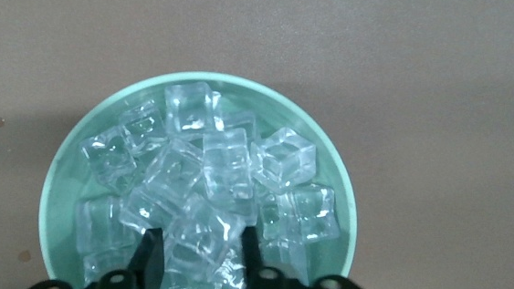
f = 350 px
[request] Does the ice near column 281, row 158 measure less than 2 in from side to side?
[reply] Yes
